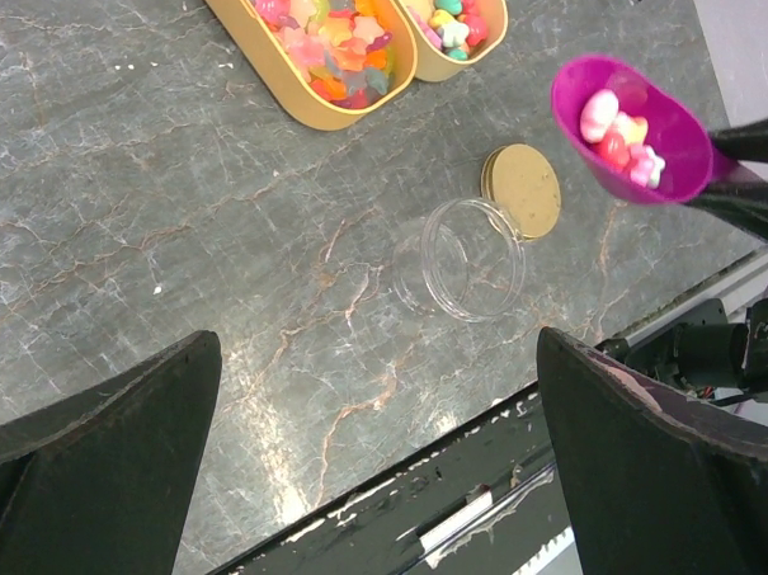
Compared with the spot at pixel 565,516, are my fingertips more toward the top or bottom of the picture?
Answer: Top.
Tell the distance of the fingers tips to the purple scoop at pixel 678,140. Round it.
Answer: About 10 inches.
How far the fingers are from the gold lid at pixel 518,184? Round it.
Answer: About 14 inches.
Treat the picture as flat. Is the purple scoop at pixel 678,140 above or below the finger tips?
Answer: Above.
